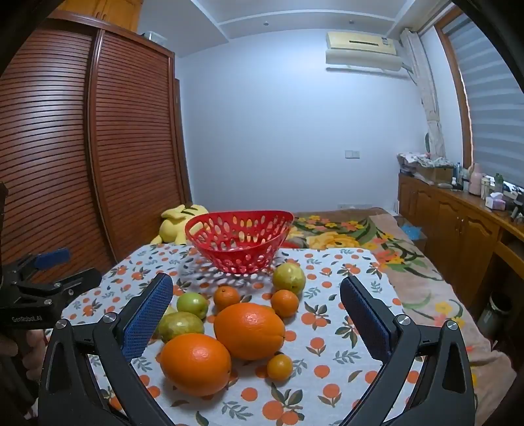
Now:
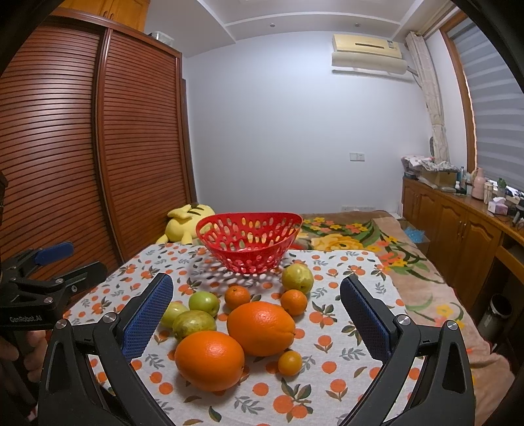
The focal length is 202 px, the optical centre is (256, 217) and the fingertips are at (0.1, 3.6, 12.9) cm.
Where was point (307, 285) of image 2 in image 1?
[298, 285]
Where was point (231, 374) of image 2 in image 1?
[217, 378]
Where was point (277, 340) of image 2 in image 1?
[265, 344]
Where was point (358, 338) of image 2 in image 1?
[352, 340]
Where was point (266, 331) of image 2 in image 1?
[253, 334]
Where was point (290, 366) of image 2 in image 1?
[280, 371]
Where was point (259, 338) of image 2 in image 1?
[245, 342]
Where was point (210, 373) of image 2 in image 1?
[194, 377]
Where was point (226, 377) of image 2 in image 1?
[212, 382]
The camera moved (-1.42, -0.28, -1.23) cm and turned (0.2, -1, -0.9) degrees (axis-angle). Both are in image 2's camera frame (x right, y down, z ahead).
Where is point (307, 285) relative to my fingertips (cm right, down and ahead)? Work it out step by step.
In image 1: (298, 285)
Lens distortion: small
Corrected for the turn = (298, 285) rotated by (-0.2, 1, 0.9) degrees = (301, 287)
Disparity in x = 301 − 307 = -6 px, too small to triangulate
Depth by eye ≈ 33.4 cm
Right of the camera ≈ 8.9 cm
Down from the camera ≈ 12.1 cm
Offset = (right, down, depth) − fingertips = (8.9, 12.1, 33.4) − (0.1, 3.6, 12.9) = (8.8, 8.5, 20.5) cm
Between the fingers? no
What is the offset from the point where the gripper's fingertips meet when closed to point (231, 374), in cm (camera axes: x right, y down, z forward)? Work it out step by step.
In image 1: (217, 378)
Lens distortion: too large to triangulate
Depth by eye ≈ 16.9 cm
Right of the camera ≈ -2.7 cm
Down from the camera ≈ 17.0 cm
Offset = (right, down, depth) − fingertips = (-2.7, 17.0, 16.9) − (0.1, 3.6, 12.9) = (-2.8, 13.4, 4.0) cm
Between the fingers? no
